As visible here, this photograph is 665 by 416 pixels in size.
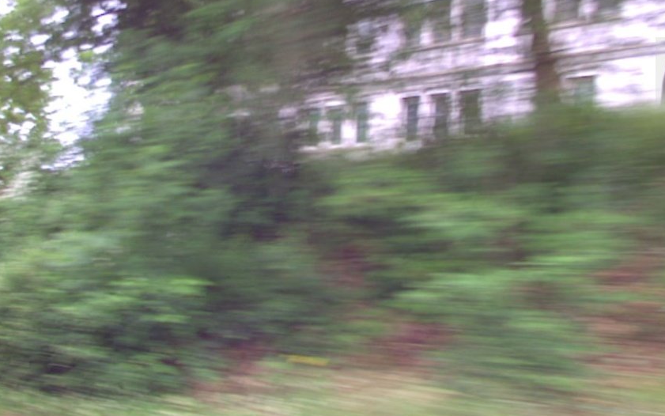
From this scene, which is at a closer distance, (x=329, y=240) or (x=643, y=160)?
(x=643, y=160)

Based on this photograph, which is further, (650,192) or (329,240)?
(329,240)

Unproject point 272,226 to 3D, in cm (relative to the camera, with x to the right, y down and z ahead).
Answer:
(-83, 26, 1079)

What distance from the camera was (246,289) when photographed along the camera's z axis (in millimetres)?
8683

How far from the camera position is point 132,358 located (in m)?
7.68

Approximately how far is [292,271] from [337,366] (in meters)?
1.38

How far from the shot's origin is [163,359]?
304 inches

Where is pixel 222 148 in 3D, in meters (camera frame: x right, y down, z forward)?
(-1.32, -0.68, 9.31)

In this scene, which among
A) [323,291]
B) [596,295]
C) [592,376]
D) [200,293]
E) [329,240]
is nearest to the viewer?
[592,376]

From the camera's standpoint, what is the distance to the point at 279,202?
1271cm

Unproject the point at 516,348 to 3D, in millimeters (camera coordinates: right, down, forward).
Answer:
(1452, 1095, 6439)

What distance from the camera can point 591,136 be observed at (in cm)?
870

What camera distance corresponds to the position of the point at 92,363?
803 centimetres

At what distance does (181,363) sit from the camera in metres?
8.04

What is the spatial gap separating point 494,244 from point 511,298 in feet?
1.94

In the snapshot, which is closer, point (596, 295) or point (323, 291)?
point (596, 295)

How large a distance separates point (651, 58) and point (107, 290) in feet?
19.8

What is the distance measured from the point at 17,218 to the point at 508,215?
25.5ft

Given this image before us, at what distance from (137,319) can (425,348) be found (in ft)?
9.33

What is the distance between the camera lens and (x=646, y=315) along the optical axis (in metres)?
7.37

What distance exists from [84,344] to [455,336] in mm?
4032

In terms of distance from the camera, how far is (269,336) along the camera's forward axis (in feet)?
28.4

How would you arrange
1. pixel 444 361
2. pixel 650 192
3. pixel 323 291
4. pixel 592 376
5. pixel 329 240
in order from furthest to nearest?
1. pixel 329 240
2. pixel 650 192
3. pixel 323 291
4. pixel 444 361
5. pixel 592 376
